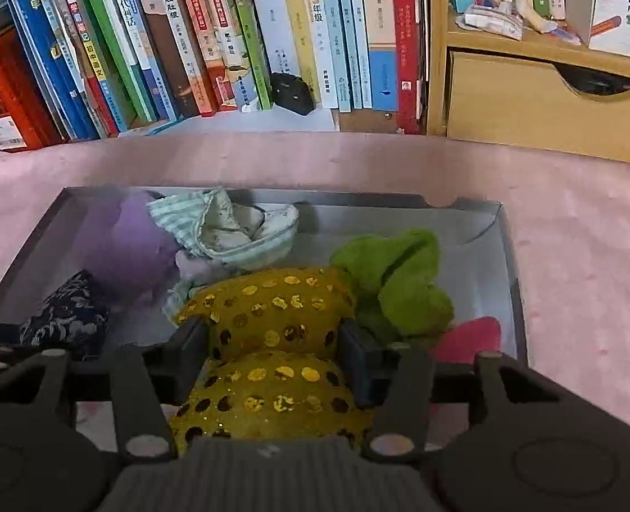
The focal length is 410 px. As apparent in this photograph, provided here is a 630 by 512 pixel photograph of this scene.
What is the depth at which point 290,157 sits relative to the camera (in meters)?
0.317

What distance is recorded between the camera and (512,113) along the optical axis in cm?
27.2

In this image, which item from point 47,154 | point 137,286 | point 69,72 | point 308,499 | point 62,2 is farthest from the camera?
point 47,154

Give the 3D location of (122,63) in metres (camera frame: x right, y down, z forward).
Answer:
(-0.177, -0.179, 0.332)

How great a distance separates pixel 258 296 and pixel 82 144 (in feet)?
1.079

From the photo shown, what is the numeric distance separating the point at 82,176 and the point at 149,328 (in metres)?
0.193

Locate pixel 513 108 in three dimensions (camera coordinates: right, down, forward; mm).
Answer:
(148, -104, 268)

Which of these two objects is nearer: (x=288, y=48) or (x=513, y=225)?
(x=513, y=225)

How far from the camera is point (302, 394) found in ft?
0.398

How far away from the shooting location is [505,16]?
0.235 m

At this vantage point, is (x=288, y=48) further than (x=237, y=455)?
Yes

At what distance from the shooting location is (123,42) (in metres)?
0.314

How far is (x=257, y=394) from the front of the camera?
120 mm

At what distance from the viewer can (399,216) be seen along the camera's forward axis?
0.241 metres

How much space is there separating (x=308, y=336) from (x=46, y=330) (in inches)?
5.87

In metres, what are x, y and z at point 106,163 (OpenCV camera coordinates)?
(-0.188, -0.083, 0.341)

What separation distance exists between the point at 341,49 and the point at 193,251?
21.6cm

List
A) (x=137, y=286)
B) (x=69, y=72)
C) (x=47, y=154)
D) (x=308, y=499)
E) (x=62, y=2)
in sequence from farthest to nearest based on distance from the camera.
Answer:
1. (x=47, y=154)
2. (x=69, y=72)
3. (x=62, y=2)
4. (x=137, y=286)
5. (x=308, y=499)

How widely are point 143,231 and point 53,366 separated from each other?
174 mm

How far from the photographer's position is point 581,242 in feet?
0.777

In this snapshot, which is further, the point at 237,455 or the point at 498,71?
the point at 498,71

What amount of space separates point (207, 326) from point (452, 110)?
24.2 cm

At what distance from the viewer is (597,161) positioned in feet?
0.912
